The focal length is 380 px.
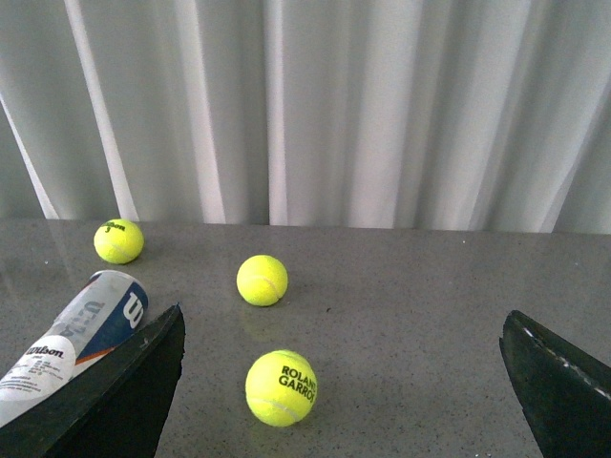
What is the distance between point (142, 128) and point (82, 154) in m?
0.139

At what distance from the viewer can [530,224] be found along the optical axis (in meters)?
0.738

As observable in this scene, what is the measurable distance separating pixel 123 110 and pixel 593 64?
2.387 feet

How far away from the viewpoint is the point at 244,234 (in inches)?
26.77

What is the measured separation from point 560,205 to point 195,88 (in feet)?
2.236

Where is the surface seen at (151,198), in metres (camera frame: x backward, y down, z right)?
(-0.710, -0.065, -0.289)

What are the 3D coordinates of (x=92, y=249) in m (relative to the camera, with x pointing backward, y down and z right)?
(-0.624, 0.026, -0.353)

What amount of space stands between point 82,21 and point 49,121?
0.195m

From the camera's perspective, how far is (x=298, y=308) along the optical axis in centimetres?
51.3

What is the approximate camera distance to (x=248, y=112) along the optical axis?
2.095 feet

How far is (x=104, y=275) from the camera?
17.70 inches

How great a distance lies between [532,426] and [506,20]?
62.0 cm

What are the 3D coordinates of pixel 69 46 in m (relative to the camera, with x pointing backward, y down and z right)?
(-0.580, -0.289, -0.365)

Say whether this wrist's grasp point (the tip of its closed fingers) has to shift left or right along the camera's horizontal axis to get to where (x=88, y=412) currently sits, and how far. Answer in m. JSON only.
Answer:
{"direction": "left", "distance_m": 0.045}

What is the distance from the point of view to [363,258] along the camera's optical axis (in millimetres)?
624

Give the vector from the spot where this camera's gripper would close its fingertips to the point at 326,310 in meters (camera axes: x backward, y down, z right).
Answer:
(-0.412, 0.081, 0.020)

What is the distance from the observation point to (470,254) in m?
0.645

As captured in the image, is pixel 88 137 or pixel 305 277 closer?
pixel 305 277

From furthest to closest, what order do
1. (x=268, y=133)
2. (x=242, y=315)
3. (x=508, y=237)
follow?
(x=508, y=237)
(x=268, y=133)
(x=242, y=315)

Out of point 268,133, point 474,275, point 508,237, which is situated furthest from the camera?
point 508,237

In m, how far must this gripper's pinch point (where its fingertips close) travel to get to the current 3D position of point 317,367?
0.352

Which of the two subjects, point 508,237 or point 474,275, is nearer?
point 474,275

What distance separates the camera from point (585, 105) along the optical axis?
592mm

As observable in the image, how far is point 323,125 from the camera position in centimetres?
64.9

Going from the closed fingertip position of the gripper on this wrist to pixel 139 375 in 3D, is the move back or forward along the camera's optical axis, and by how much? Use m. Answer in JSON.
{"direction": "back", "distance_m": 0.023}

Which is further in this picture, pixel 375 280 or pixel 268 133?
pixel 268 133

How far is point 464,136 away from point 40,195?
763 mm
